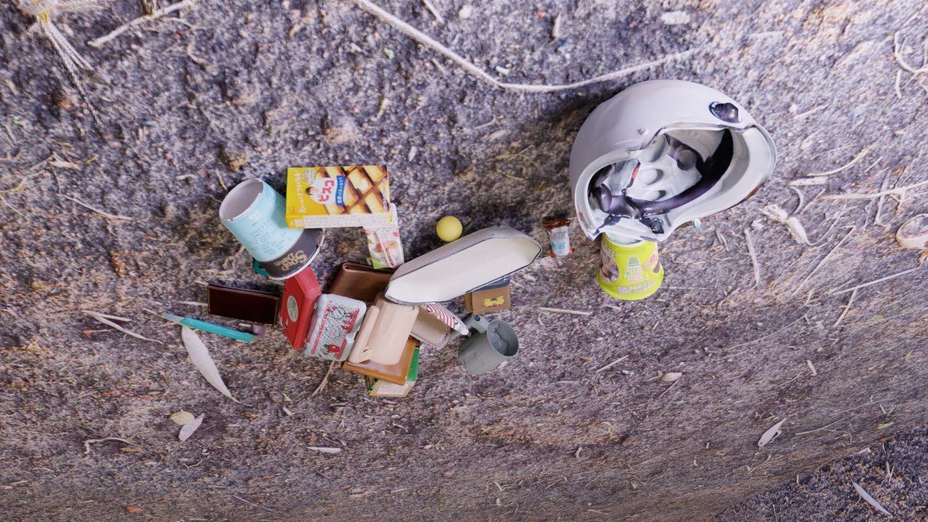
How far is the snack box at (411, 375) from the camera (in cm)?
134.9
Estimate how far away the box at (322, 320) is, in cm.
114.5
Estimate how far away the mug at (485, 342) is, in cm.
134.6
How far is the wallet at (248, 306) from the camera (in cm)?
116.7
